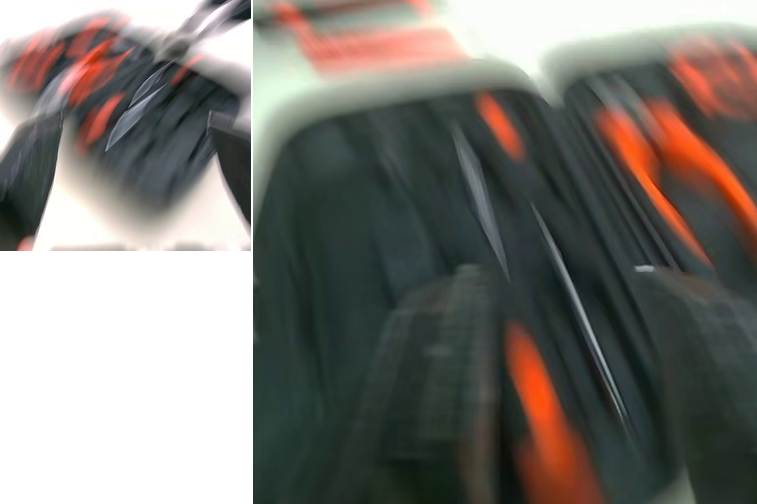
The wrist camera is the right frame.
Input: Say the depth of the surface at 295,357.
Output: approximately 17.8 centimeters
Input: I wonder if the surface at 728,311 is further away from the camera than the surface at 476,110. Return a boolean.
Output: false
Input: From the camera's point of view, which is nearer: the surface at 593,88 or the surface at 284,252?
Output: the surface at 284,252
